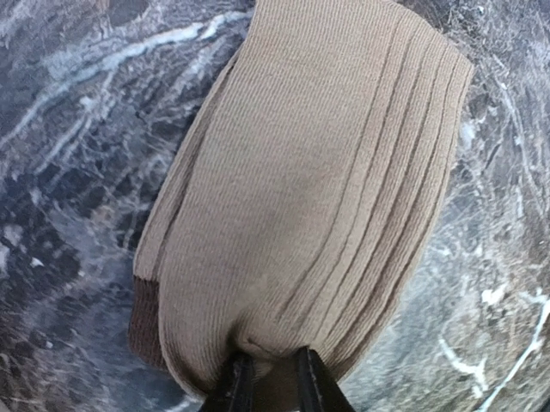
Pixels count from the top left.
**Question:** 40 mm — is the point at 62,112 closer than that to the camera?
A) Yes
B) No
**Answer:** B)

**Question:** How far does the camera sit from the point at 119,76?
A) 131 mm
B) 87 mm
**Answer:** B)

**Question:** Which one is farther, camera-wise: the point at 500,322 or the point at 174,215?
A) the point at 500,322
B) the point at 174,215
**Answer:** A)

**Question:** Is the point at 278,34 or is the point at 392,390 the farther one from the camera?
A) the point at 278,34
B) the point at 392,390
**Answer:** B)

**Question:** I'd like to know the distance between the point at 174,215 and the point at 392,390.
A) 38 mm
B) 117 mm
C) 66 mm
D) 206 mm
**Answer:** B)

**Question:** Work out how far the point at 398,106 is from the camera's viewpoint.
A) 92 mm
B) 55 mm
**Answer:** A)

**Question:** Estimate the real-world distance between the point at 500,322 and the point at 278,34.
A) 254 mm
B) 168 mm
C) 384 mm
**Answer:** B)

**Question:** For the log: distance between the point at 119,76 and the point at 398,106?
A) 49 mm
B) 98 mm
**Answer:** B)

